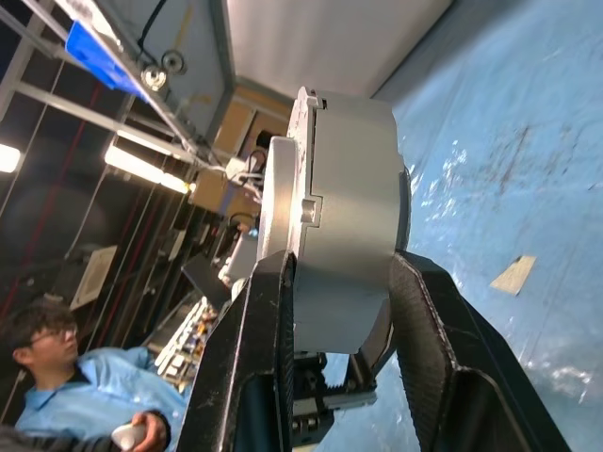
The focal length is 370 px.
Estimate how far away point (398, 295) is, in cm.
9.0
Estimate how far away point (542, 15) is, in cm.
33.7
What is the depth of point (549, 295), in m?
0.203
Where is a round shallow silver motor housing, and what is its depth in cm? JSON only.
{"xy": [332, 183], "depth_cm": 9.6}
